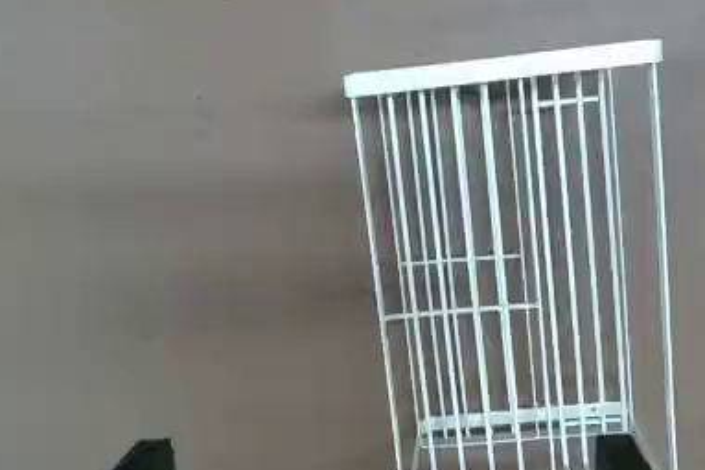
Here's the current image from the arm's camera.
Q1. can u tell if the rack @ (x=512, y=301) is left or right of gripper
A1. right

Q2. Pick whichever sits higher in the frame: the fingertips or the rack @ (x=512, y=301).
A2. the rack @ (x=512, y=301)

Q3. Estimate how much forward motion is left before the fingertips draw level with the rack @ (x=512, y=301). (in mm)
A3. around 433 mm

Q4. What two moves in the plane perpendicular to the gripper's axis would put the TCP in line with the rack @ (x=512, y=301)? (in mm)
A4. right 75 mm; down 88 mm

